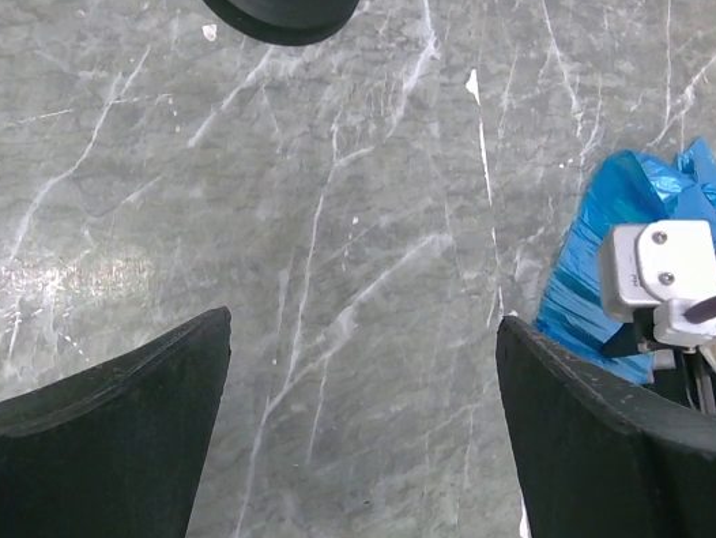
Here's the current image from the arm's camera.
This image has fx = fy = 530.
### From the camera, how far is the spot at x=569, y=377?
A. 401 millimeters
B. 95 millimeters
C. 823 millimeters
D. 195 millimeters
B.

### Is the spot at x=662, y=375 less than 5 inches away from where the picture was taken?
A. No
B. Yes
A.

